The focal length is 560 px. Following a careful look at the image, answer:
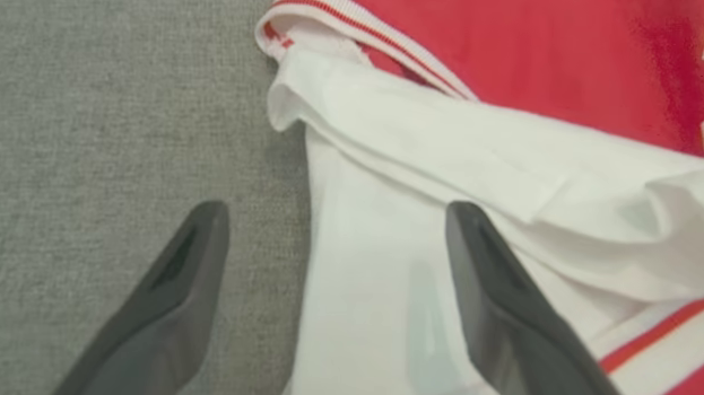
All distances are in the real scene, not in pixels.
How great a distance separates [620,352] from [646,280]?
1.9 cm

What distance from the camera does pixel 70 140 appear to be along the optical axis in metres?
0.15

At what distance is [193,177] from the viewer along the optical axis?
0.15m

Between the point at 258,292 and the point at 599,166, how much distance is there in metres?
0.09

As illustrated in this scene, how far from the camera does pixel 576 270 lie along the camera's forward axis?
133mm

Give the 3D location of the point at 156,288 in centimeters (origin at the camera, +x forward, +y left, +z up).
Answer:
(8.2, 3.0, -1.4)

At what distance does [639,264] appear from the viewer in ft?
0.42

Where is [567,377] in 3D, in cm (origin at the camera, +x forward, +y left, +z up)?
(7.0, -2.7, -2.2)

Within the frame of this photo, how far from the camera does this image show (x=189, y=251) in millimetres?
90

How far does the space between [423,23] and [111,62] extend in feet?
0.33

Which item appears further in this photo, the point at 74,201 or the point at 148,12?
the point at 148,12

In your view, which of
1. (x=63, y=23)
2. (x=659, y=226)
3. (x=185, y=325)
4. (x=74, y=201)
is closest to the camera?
(x=185, y=325)

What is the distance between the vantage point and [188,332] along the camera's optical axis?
0.269 feet

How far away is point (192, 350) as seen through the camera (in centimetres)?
8.5

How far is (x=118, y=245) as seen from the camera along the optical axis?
138 millimetres

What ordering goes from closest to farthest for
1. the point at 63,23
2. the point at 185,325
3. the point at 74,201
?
1. the point at 185,325
2. the point at 74,201
3. the point at 63,23

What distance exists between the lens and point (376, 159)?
5.37 inches

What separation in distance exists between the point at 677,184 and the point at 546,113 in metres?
0.06

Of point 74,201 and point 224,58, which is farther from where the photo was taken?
point 224,58

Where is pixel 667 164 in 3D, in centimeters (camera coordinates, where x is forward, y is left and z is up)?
(13.9, -7.8, 0.8)

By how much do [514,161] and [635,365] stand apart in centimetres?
5.5

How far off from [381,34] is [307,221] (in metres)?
0.06

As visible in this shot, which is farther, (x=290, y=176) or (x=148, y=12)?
(x=148, y=12)
